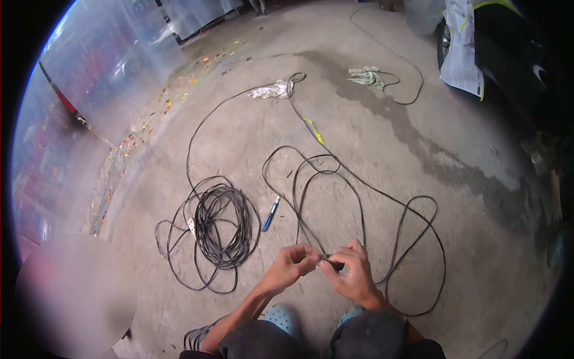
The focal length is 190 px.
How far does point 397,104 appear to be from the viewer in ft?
2.82

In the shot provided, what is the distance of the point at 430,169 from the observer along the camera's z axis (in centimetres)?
67.4

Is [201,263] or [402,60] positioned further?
[402,60]

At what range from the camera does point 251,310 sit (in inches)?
11.80

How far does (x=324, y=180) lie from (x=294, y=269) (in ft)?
1.60

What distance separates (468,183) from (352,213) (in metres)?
0.65

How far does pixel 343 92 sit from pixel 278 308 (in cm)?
110.8

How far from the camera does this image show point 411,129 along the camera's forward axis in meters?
0.78

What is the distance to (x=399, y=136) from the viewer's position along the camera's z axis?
30.95 inches

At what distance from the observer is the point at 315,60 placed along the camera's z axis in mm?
1154

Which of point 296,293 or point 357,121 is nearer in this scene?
point 296,293

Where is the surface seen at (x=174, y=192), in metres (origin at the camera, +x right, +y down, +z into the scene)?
(-0.673, 0.054, 0.905)

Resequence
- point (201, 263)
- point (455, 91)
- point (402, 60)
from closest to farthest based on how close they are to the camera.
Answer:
point (201, 263) → point (455, 91) → point (402, 60)

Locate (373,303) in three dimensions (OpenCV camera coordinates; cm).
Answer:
(15.4, 22.8, 27.0)

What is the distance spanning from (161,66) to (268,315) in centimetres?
201.4

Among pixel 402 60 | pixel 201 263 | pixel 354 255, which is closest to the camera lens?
pixel 354 255

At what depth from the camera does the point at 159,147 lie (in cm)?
122.6

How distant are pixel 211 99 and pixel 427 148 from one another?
5.013 feet

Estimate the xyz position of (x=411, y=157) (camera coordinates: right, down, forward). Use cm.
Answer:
(55.6, -11.9, 72.3)

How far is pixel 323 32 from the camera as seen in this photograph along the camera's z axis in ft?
4.44

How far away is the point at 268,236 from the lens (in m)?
0.69

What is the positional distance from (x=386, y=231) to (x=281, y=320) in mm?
498
